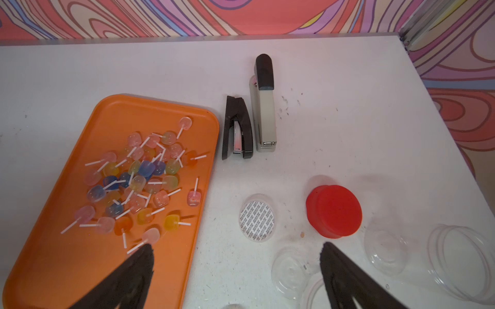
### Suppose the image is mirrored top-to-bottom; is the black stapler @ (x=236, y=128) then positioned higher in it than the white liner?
no

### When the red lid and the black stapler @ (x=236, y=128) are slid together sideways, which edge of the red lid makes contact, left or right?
left

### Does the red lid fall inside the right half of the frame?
yes

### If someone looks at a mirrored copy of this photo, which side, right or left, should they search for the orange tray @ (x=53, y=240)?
right

